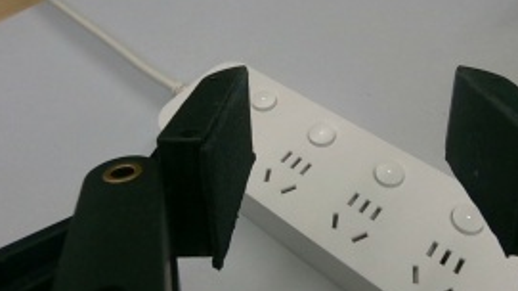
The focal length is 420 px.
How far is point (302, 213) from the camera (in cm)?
19.6
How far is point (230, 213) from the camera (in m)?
0.09
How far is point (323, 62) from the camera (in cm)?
30.7
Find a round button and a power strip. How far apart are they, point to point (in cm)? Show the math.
Round button: pixel (465, 217), depth ≈ 18.9 cm
Power strip: pixel (373, 217), depth ≈ 19.3 cm
Gap in the image plane ≈ 4.2 cm
Depth gap = 19.3 − 18.9 = 0.4 cm
Distance = √(gap in the image plane² + depth gap²) = √(4.2² + 0.4²) = 4.2 cm
